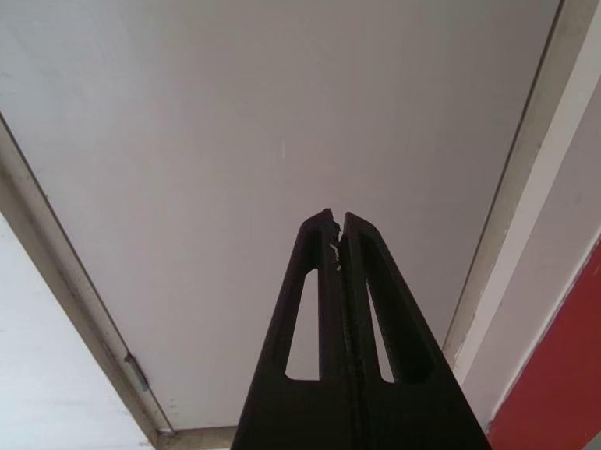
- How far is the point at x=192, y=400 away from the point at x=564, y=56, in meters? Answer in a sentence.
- The distance separating the point at x=192, y=400 and the point at x=564, y=56 is roughly 0.781m.
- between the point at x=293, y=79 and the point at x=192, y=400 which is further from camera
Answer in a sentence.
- Comparing the point at x=293, y=79 with the point at x=192, y=400, the object at greater depth is the point at x=192, y=400.
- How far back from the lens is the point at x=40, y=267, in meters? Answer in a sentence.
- The photo places the point at x=40, y=267 at a depth of 0.594m.
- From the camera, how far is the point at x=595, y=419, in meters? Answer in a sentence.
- Relative to the camera, the point at x=595, y=419 sits at a depth of 0.634m.
